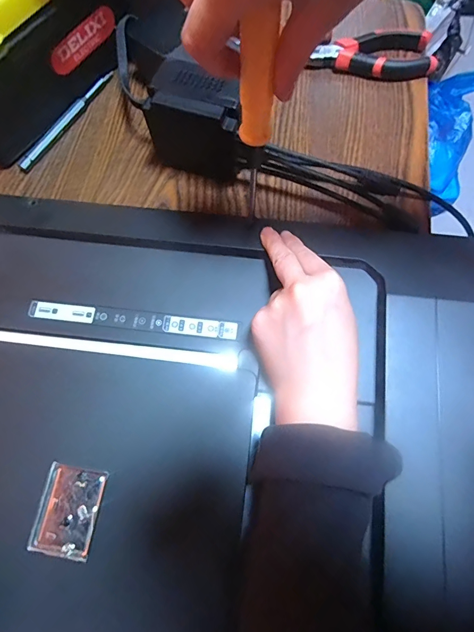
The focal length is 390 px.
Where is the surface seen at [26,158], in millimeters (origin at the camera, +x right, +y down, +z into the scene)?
(-197, -148, 364)

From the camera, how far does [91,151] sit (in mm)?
377

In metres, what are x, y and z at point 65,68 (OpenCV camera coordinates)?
(-0.157, -0.227, 0.356)

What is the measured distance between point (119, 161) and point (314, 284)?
243 mm

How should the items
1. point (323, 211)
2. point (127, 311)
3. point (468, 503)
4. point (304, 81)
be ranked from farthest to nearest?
point (304, 81) → point (323, 211) → point (127, 311) → point (468, 503)

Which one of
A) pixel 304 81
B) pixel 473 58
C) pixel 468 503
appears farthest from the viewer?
pixel 473 58

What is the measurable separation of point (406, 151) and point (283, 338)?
0.240m

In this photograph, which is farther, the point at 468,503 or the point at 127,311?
the point at 127,311

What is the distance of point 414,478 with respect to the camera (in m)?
0.249

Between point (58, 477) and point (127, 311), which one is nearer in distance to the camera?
point (58, 477)

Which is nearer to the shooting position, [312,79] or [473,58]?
[312,79]

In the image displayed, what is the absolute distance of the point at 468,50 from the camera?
4.318 ft

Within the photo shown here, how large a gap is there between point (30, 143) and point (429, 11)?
1.269m

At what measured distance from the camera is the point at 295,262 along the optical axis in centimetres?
27.1

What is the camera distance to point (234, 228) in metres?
0.314

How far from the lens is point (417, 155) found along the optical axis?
14.28 inches

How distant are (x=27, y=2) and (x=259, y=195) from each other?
0.742ft

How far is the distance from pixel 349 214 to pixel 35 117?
315mm

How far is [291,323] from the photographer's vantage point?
248 millimetres

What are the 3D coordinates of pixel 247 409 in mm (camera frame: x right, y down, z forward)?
(7, 65, 267)

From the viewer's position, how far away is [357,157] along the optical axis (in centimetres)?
36.4

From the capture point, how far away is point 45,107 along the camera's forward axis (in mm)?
377

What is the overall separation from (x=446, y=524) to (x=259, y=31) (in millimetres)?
293
